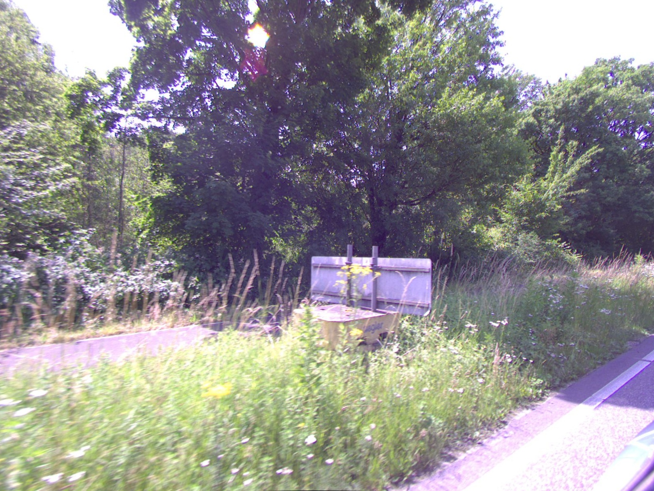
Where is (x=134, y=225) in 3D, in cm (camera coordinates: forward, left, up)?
(1352, 650, 65)

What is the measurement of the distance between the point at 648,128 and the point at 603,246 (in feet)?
36.3

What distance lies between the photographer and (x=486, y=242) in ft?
75.2

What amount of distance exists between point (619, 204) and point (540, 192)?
989 centimetres

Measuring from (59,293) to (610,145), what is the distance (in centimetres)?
3145

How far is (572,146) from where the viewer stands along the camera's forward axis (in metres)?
27.8

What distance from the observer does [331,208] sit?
1465 centimetres

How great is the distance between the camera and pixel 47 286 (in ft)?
25.0

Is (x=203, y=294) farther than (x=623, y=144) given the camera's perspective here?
No

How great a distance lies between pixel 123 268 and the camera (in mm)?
9485

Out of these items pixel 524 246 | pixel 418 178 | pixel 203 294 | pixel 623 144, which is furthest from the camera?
pixel 623 144

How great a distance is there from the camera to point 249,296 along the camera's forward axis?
10.9 meters

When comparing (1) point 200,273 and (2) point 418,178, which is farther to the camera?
(2) point 418,178

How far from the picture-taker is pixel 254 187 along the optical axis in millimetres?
11627

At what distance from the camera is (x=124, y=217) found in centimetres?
2298

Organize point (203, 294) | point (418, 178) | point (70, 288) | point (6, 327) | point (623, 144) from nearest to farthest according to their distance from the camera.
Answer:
point (6, 327)
point (70, 288)
point (203, 294)
point (418, 178)
point (623, 144)

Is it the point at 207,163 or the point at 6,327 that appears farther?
the point at 207,163

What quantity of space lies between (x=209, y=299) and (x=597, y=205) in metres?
27.2

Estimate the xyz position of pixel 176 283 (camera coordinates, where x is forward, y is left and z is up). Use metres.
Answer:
(9.01, 3.37, -0.82)

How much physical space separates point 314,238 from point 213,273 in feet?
14.3

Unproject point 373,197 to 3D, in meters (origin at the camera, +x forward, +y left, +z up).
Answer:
(19.05, -2.17, 2.16)

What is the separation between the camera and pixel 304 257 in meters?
12.6

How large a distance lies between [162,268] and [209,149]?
3530 millimetres
